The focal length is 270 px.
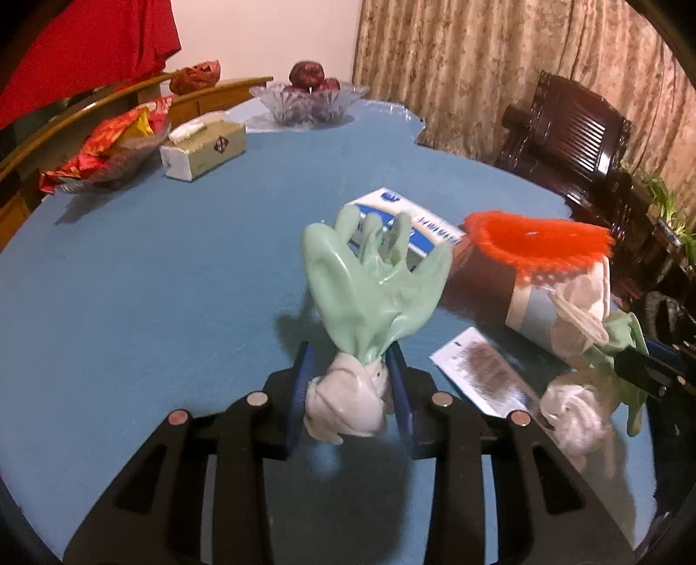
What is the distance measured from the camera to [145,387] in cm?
13.1

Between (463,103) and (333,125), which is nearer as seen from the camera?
(333,125)

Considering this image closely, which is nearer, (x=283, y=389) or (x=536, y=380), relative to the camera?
(x=283, y=389)

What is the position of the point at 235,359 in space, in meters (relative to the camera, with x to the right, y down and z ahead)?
(-0.073, 0.047, 0.155)

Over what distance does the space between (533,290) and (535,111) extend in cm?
178.8

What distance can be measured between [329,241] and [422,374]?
2.52 inches

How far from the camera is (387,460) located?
0.122 m

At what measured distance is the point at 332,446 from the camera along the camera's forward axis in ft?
0.413

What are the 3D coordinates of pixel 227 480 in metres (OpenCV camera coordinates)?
(-0.028, 0.045, 0.045)

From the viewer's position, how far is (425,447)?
6.3cm

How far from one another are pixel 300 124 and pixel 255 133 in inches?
4.26

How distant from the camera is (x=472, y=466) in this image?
4.9 centimetres

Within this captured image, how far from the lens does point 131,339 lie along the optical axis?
0.151 metres

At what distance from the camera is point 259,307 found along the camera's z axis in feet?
0.604

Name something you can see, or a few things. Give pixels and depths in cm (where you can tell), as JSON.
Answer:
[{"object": "white knotted cuff", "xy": [344, 404], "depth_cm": 8.9}, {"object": "blue table", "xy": [152, 283], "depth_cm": 19.0}, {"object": "snack dish", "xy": [109, 148]}, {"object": "fruit bowl", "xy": [305, 100], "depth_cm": 42.6}, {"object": "printed leaflet", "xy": [483, 370], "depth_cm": 15.8}, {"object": "tissue box", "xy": [202, 150], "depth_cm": 29.8}]

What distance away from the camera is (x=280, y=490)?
0.106 m

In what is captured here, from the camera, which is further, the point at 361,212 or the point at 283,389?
the point at 361,212

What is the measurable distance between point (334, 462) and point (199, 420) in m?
0.082
